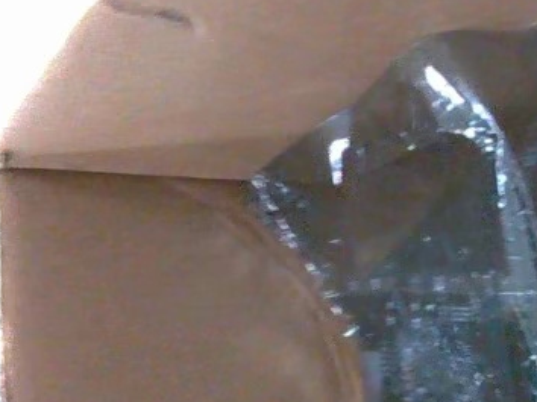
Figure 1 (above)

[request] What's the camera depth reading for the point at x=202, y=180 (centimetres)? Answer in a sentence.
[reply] From the viewpoint of this photo, the point at x=202, y=180 is 24.5 centimetres away.
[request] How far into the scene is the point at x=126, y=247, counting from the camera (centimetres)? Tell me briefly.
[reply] The point at x=126, y=247 is at a depth of 22.3 centimetres.
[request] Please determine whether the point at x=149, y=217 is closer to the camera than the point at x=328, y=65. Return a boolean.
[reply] False
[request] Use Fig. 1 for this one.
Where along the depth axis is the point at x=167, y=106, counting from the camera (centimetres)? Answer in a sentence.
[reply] From the lens, the point at x=167, y=106 is about 17.2 centimetres away.
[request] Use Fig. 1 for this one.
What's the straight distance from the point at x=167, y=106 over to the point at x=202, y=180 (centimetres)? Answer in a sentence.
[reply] As the crow flies, the point at x=167, y=106 to the point at x=202, y=180 is 7.5 centimetres.
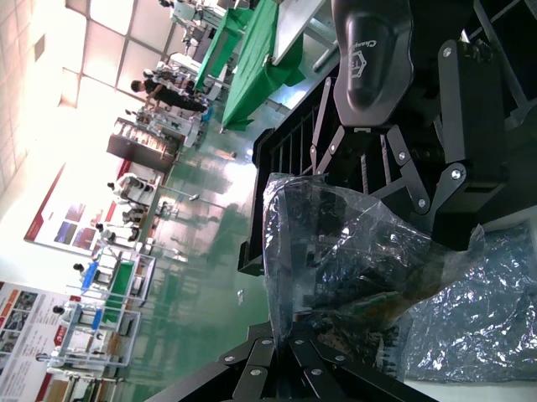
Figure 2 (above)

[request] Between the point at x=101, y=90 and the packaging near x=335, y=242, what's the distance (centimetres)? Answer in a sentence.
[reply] The segment joining the point at x=101, y=90 and the packaging near x=335, y=242 has a length of 826.4 centimetres.
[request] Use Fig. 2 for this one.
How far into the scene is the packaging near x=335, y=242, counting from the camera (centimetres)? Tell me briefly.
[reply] The packaging near x=335, y=242 is at a depth of 16.5 centimetres.
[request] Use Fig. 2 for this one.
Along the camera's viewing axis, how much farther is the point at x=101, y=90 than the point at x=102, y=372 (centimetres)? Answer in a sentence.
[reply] The difference in camera distance, the point at x=101, y=90 minus the point at x=102, y=372, is 167.3 centimetres.
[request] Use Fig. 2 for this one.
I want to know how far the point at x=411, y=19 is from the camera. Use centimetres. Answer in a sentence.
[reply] In camera coordinates, the point at x=411, y=19 has a depth of 16.7 centimetres.
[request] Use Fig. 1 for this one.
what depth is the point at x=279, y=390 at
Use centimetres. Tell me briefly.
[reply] The depth of the point at x=279, y=390 is 24.5 centimetres.
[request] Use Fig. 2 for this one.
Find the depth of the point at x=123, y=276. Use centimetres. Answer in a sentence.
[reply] In camera coordinates, the point at x=123, y=276 has a depth of 576.2 centimetres.
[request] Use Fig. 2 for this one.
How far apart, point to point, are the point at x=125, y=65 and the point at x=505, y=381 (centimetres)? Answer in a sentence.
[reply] Measured in 3D, the distance from the point at x=125, y=65 to the point at x=505, y=381 is 782.7 centimetres.
